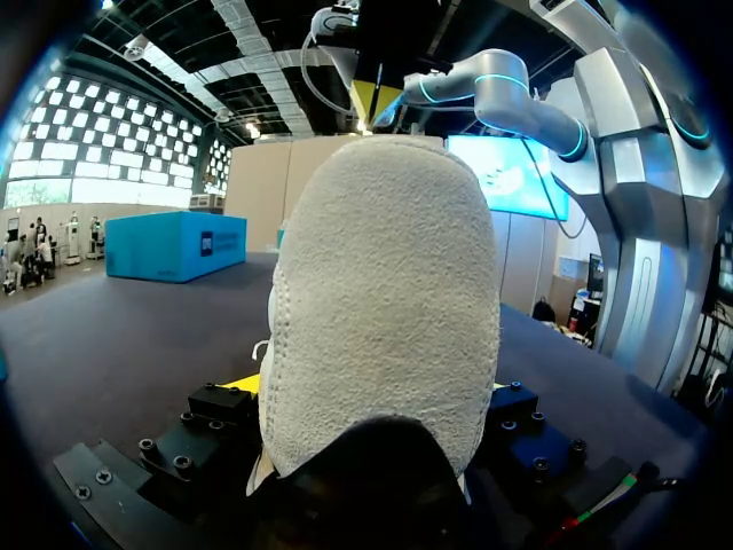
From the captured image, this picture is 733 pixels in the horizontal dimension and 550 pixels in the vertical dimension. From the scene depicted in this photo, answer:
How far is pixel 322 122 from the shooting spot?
503.8cm

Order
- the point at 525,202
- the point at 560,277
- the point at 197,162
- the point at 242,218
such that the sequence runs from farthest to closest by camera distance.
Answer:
1. the point at 197,162
2. the point at 560,277
3. the point at 525,202
4. the point at 242,218

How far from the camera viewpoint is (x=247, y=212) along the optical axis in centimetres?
238.0

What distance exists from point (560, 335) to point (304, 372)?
0.380 metres

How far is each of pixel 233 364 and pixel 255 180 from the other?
8.728 ft

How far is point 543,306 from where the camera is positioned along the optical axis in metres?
1.971

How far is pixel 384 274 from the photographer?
51mm

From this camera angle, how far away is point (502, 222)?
216.4 centimetres

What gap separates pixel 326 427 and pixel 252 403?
1.52 inches

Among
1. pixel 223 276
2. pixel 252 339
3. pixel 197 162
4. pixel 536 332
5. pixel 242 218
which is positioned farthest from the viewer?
pixel 197 162

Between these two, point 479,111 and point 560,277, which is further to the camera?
point 560,277

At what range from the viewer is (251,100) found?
13.498 ft

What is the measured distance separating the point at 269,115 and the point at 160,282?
6.424 meters

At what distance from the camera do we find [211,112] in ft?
13.532

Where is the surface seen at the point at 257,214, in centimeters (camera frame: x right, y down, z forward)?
(-116.6, -71.0, 237.7)

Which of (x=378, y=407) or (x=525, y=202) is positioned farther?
(x=525, y=202)

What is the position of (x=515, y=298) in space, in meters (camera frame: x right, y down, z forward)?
(1.674, 0.200, 2.309)

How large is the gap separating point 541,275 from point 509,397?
2914 mm

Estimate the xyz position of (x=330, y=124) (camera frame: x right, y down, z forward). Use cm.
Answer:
(-85.4, -386.9, 507.5)

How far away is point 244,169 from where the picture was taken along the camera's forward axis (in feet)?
7.482

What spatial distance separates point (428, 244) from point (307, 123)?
244.31 inches

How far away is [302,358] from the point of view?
0.161 ft

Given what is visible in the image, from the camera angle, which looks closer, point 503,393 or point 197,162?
point 503,393
